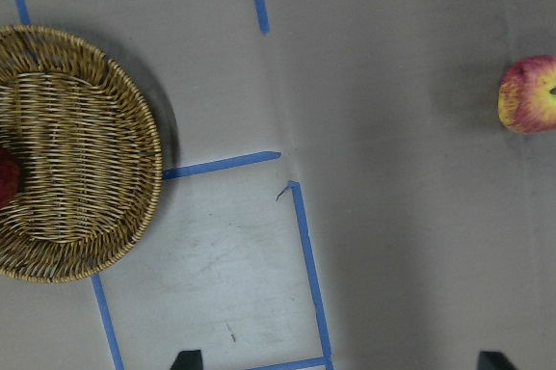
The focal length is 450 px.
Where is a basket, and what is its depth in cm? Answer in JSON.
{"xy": [63, 106], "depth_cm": 46.3}
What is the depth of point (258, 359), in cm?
51.0
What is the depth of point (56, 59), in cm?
44.5
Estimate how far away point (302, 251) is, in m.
0.49
